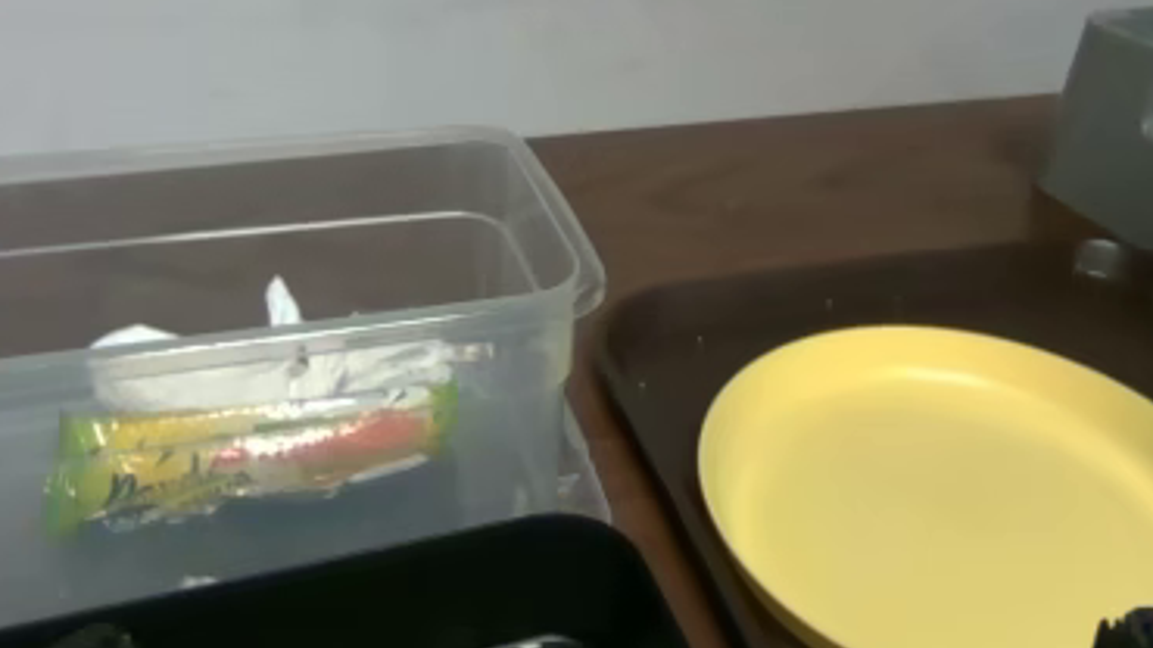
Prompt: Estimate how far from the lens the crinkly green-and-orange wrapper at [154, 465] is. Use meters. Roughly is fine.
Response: 0.26

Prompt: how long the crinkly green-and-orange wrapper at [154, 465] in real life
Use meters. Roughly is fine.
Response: 0.10

